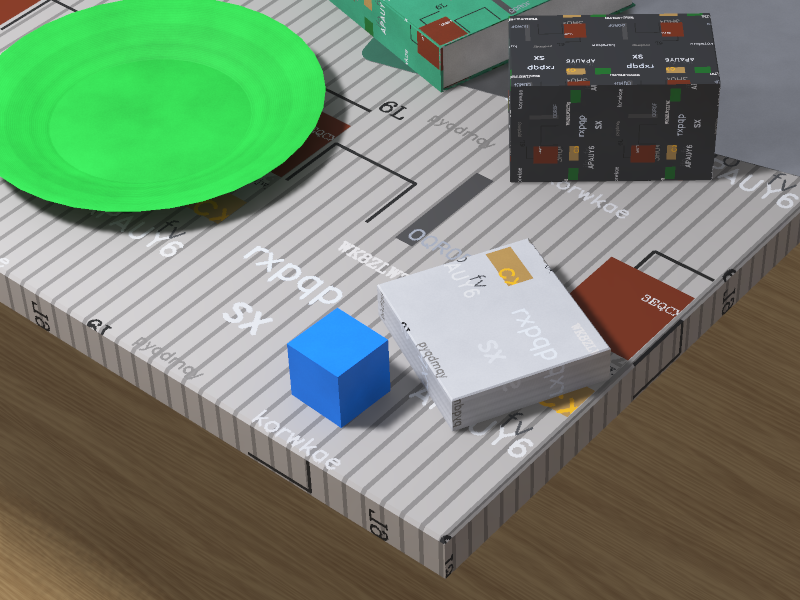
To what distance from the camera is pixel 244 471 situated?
1.991 meters

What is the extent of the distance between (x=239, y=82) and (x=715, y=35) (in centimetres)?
29.9

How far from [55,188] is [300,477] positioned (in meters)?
0.247

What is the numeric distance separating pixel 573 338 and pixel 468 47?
263 mm

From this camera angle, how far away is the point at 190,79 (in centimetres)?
130.1

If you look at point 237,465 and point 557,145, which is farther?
point 237,465

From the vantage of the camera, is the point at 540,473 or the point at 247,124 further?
the point at 247,124

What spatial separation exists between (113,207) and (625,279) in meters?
0.289

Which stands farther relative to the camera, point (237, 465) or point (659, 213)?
point (237, 465)

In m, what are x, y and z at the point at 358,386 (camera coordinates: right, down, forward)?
(-0.021, 0.044, 1.075)

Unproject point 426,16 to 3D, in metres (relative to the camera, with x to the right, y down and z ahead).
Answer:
(0.016, -0.173, 1.290)

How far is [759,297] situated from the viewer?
7.045ft

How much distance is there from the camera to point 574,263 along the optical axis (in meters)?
1.170

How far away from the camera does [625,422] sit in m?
2.023

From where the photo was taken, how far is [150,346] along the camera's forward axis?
1.131 metres

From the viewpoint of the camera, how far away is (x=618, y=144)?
47.31 inches

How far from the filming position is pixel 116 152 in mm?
1249
